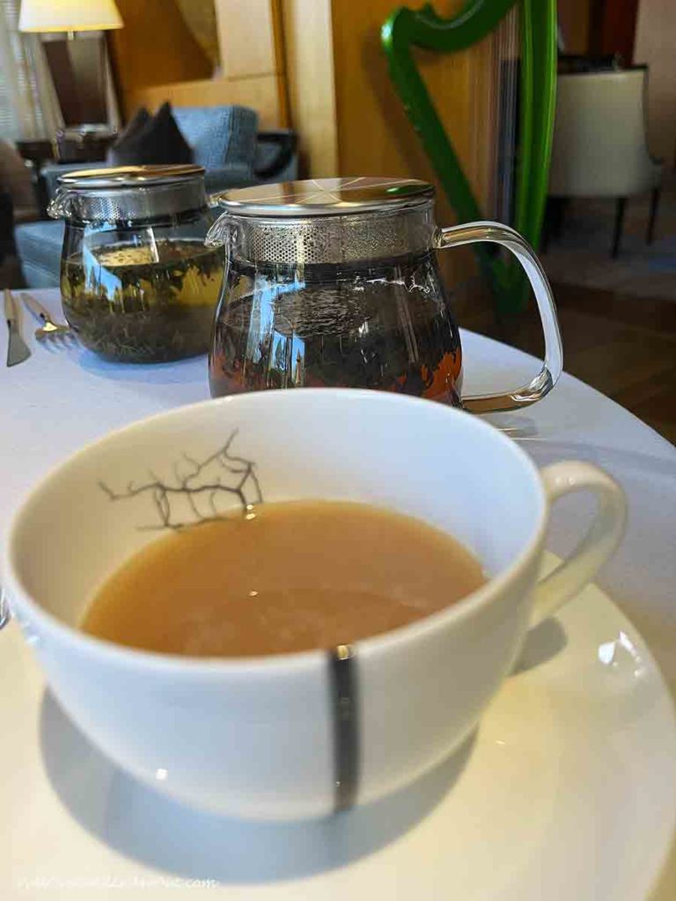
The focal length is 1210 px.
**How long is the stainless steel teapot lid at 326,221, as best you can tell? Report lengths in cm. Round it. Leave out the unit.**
9

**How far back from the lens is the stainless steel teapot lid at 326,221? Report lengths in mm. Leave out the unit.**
497

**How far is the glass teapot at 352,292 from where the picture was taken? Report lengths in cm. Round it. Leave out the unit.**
52

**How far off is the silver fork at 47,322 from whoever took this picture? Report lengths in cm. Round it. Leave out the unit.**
74

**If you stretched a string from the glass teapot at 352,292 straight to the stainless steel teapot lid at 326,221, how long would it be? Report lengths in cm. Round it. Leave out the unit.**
4

